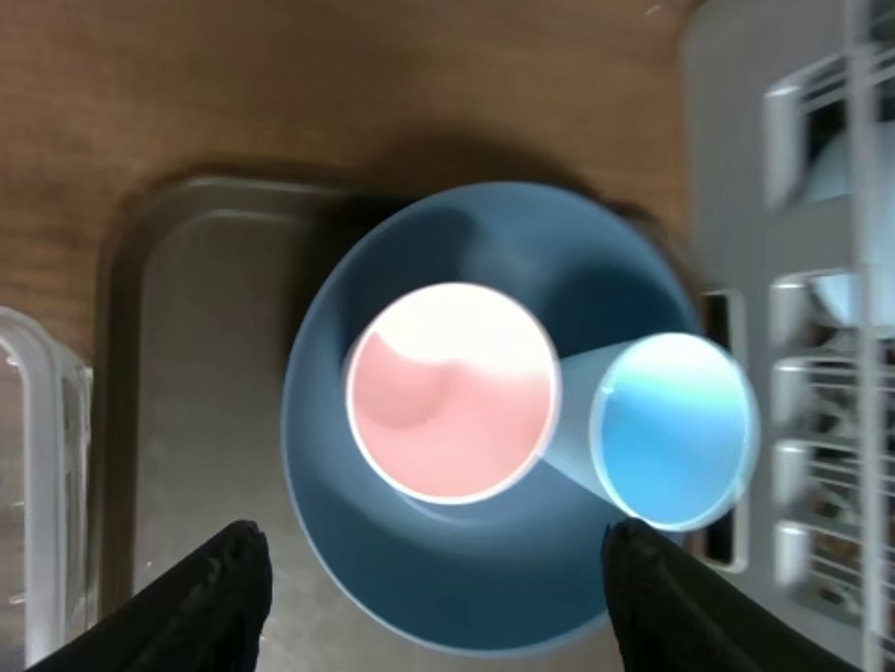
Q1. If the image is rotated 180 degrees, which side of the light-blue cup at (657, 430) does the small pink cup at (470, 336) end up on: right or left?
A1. Right.

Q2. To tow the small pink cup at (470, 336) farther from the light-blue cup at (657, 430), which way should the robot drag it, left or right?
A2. Left.

